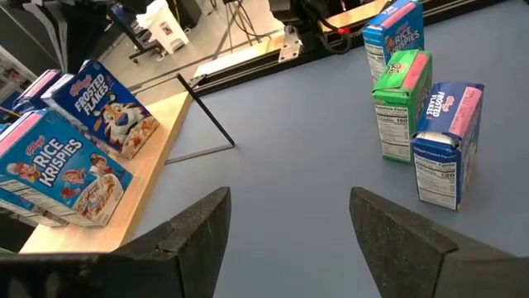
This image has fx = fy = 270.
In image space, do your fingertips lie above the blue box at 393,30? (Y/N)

N.

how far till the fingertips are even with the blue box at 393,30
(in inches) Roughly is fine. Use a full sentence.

The along-axis distance from the fingertips to the blue box at 393,30 works out to 12 in.

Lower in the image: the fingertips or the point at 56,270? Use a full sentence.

The point at 56,270 is lower in the image.

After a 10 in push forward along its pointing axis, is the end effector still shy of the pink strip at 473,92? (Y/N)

N

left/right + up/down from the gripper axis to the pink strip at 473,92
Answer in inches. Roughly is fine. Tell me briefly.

Move 7 in right and 1 in up.

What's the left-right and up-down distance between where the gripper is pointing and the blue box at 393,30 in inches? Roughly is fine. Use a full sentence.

For the TCP to aim directly at the blue box at 393,30, the required in-plane correction is 6 in right and 3 in up.

